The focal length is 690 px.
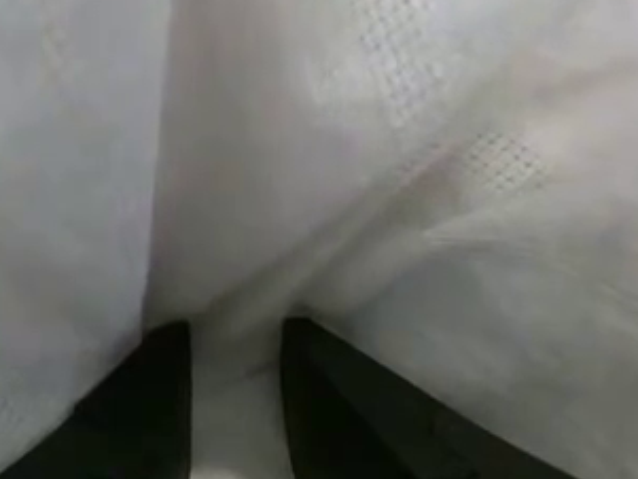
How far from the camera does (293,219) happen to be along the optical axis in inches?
3.86

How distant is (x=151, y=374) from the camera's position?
7.8 centimetres

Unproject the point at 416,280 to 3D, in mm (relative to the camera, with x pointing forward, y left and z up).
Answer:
(109, -14, -6)

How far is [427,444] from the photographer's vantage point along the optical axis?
69mm

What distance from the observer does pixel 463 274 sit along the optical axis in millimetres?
110

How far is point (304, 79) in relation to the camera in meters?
0.093

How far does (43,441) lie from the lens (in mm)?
61

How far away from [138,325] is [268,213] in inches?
1.01

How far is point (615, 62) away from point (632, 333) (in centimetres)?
4.4

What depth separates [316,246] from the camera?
0.333 ft

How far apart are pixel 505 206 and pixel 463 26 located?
0.028 metres

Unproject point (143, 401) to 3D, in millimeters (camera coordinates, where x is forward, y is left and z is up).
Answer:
(71, 19, -17)

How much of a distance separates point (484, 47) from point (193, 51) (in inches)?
1.53

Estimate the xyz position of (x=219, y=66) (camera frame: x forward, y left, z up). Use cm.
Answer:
(9.1, 1.3, 2.3)

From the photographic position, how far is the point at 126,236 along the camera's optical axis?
90 mm

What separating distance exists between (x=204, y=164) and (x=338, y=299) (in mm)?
30

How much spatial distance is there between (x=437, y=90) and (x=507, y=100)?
14 millimetres

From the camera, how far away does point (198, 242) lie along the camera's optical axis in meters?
0.097

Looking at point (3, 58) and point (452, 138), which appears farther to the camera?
point (452, 138)

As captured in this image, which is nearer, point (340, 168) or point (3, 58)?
point (3, 58)
